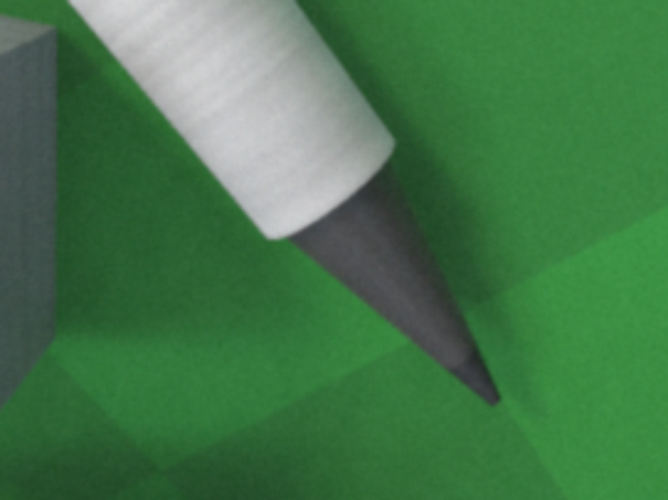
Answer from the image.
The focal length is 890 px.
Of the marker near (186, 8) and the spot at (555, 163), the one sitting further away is the spot at (555, 163).
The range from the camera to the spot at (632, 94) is 104 millimeters.
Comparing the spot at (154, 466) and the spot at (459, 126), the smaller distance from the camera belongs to the spot at (459, 126).
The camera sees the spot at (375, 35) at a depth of 105 millimeters.
